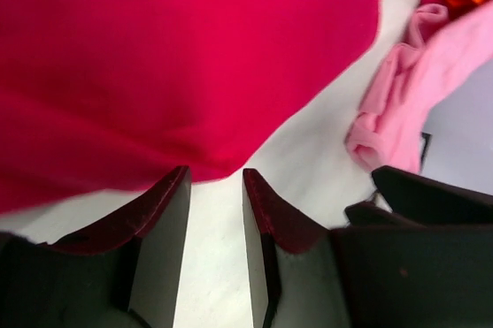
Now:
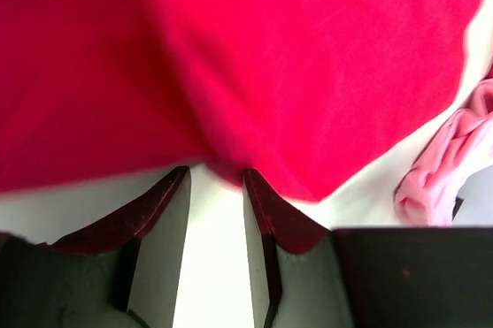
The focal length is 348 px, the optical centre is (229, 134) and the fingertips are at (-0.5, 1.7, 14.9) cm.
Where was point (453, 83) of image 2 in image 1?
[371, 19]
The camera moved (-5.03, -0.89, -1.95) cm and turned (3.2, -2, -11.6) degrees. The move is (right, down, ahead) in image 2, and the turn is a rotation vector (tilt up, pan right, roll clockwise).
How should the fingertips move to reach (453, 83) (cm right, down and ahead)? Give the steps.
Match in image 1: (371, 19)
Lens distortion: small
Corrected for the turn = (371, 19) rotated by (-3.2, 2, 11.6) degrees = (402, 70)
Disparity in x = 402 - 453 = -51 px
Pixels from centre = 402 - 229 = 173 px
Depth = (focal length · move right - pixels from centre · move ahead) / disparity = (348 · (-5.03) - 173 · (-1.95)) / (-51) = (-1750.44 - (-337.35)) / (-51) = -1413.09 / (-51) = 27.7 cm
Right of the camera ≈ 18.2 cm
Down from the camera ≈ -4.1 cm
From the fingertips = (right, down, depth) - fingertips = (18.2, -4.1, 27.7) - (-0.5, 1.7, 14.9) = (18.7, -5.8, 12.8) cm
Between the fingers? no
